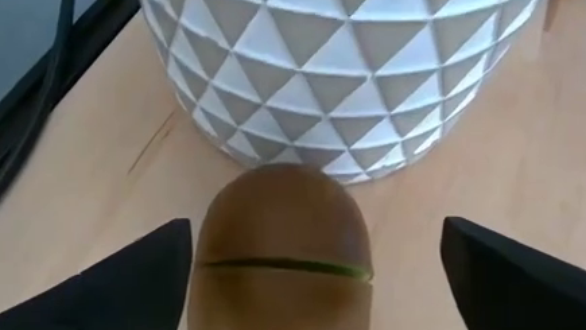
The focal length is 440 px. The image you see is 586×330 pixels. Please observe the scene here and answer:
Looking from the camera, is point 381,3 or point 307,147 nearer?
point 381,3

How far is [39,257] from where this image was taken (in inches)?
6.06

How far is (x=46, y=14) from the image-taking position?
110.8 centimetres

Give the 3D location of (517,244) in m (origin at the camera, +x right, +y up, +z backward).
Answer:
(0.045, -0.016, -0.090)

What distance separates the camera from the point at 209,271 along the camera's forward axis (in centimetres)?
11.2

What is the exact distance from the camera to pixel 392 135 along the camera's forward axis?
13.7cm

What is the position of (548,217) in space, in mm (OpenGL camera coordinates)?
(99, -20, -171)

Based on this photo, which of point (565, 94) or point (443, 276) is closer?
point (443, 276)

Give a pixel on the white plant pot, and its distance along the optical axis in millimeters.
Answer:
[346,27], 95 millimeters

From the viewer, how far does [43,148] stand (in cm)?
17.5

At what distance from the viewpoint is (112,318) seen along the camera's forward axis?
67 millimetres

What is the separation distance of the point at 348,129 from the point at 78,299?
86 mm

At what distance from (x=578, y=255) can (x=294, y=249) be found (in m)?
0.120

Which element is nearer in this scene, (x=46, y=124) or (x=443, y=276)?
(x=443, y=276)

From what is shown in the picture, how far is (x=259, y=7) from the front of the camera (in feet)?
0.304

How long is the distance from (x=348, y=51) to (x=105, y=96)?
12.9cm

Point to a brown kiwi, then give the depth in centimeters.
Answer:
(279, 275), 10.7 centimeters

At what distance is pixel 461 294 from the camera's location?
0.097 metres
